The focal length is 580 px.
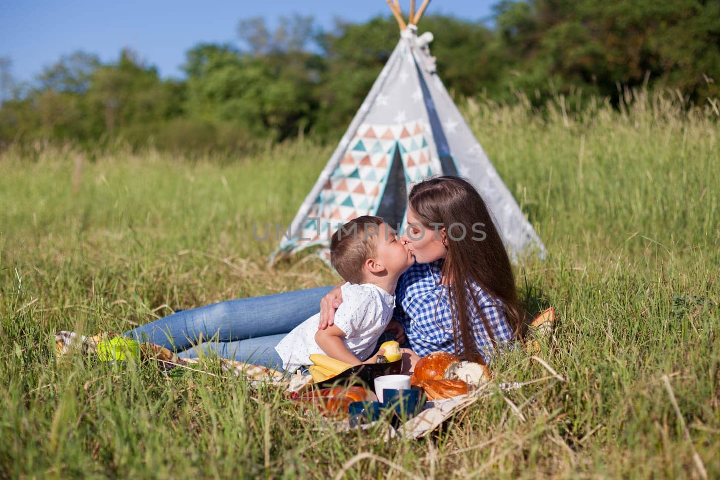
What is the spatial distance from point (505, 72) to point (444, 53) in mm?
5446

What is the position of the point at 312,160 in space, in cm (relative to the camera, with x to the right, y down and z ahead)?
(-61, -103, 753)

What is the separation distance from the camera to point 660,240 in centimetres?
350

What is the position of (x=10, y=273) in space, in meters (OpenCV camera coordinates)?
(-1.88, 0.18, 3.17)

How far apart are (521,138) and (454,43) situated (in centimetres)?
2028

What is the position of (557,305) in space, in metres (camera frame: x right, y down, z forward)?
(0.90, 0.30, 2.64)

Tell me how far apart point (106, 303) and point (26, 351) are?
72 cm

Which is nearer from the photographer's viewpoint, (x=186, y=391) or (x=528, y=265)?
(x=186, y=391)

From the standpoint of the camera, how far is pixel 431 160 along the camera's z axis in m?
3.79

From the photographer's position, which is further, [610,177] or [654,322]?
[610,177]

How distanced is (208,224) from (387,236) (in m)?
2.84

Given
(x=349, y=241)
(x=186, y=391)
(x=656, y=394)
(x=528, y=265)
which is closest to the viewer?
(x=656, y=394)

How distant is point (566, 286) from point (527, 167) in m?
2.30

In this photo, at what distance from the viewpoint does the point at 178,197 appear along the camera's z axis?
605cm

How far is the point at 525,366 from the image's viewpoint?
6.63ft

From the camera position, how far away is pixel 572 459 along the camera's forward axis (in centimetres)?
159

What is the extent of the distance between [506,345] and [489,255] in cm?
36

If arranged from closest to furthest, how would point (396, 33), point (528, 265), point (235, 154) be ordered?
point (528, 265) < point (235, 154) < point (396, 33)

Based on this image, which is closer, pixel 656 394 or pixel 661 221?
pixel 656 394

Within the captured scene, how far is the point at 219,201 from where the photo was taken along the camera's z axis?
599 centimetres

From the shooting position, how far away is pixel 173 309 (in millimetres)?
3266

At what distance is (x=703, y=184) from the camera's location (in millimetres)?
3728

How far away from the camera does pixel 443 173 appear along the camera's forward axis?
13.0ft
